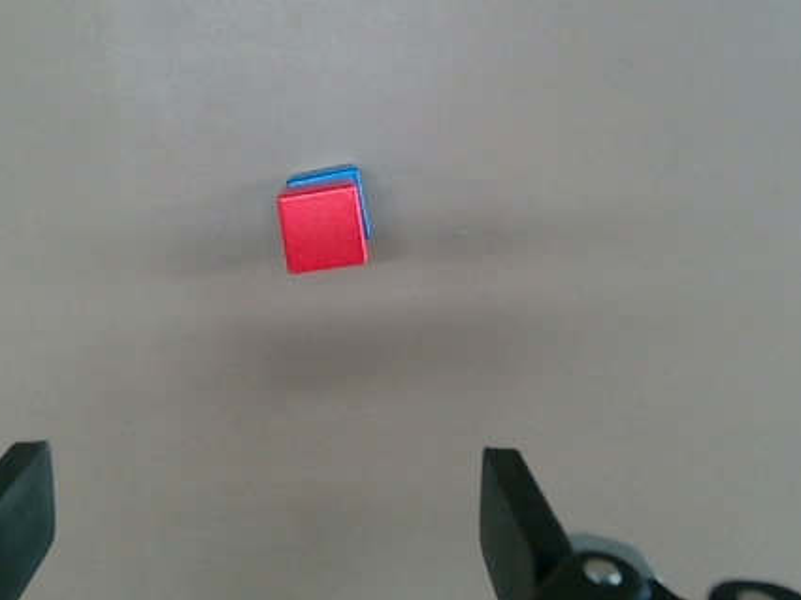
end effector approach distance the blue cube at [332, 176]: 33.3 centimetres.
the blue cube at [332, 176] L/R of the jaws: Right.
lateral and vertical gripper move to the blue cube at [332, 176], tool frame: Right by 2.1 centimetres, up by 3.6 centimetres.
